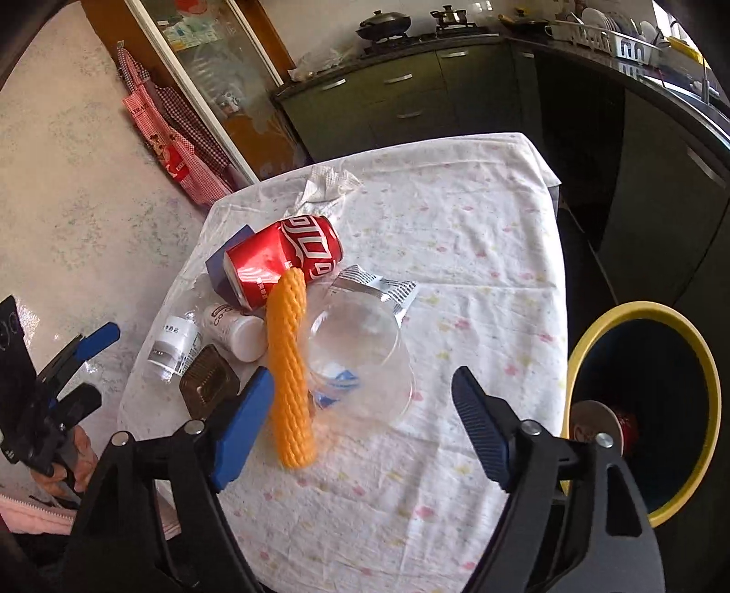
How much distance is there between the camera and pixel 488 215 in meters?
0.262

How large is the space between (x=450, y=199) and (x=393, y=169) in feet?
0.360

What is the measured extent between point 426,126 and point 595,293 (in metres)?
1.158

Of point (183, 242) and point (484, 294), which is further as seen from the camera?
point (183, 242)

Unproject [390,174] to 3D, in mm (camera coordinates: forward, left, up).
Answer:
(364, -40, 175)

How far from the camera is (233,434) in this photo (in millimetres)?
73

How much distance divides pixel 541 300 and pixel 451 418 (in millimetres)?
115

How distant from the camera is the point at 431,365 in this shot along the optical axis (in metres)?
0.203

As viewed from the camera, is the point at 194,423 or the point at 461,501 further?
the point at 461,501

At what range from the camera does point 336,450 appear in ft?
0.623

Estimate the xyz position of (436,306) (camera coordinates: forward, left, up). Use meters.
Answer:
(0.229, -0.063, -0.006)

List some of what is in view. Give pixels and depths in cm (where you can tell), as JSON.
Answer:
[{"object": "clear plastic cup", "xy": [361, 361]}, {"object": "orange bumpy sleeve", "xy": [290, 370], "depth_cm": 17.4}, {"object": "red cola can", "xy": [283, 265]}, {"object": "yellow-rimmed bin", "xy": [712, 392]}]

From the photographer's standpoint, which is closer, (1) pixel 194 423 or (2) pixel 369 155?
(1) pixel 194 423

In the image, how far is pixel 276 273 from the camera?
0.246 m

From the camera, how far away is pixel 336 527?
6.04 inches

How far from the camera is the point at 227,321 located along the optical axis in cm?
25.0

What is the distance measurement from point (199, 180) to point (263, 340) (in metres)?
1.049

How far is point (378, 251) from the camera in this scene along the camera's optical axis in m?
0.291
